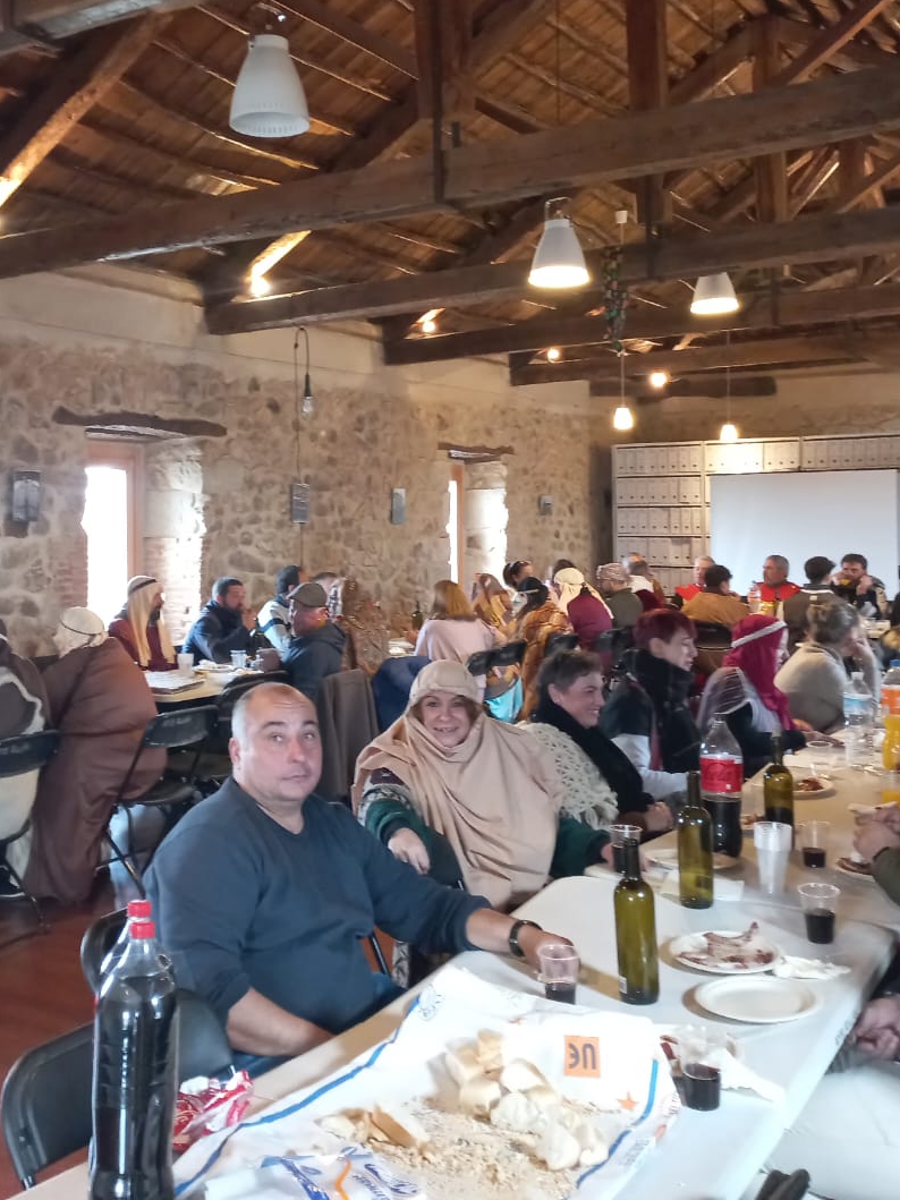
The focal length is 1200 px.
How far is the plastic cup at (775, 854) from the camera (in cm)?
254.3
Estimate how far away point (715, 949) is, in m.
2.129
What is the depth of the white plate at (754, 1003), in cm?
194.9
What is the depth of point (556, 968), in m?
1.881
